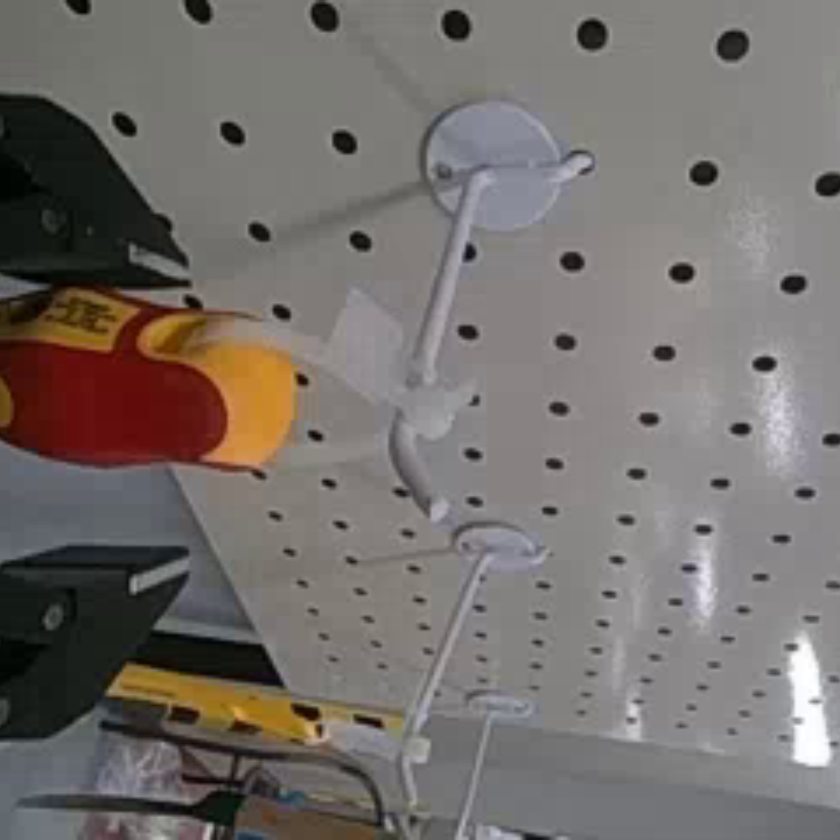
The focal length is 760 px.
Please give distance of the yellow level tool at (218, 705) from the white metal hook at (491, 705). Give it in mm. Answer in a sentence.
In the real scene, the yellow level tool at (218, 705) and the white metal hook at (491, 705) are separated by 208 millimeters, point to point.
